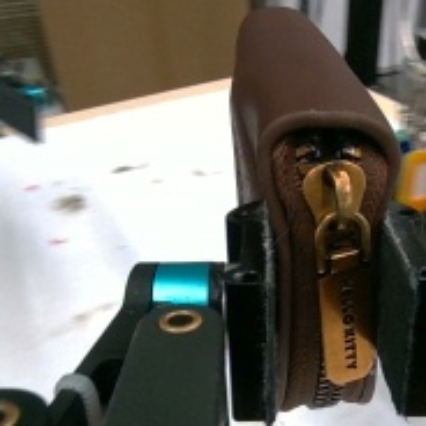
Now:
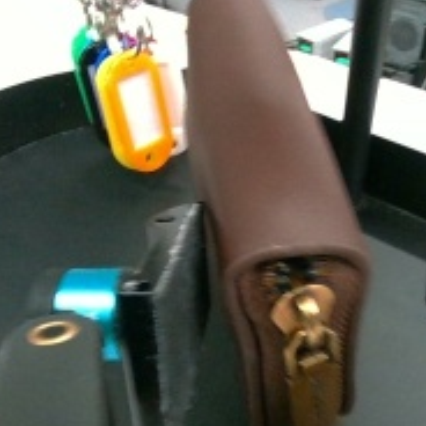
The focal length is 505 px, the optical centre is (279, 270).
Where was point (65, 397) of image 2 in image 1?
on the gripper
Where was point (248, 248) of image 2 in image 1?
moved
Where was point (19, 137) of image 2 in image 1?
hidden
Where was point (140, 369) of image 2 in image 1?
on the gripper
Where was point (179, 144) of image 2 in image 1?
out of view
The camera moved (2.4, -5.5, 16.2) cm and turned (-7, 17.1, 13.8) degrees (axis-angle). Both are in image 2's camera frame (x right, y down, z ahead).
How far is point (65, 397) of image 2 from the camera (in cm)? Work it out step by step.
Same point in image 1: it moves with the camera, so can't triangulate
Estimated depth: about 5.9 cm
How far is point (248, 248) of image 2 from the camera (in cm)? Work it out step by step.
Same point in image 1: it moved, so can't triangulate
Estimated depth: about 9.9 cm
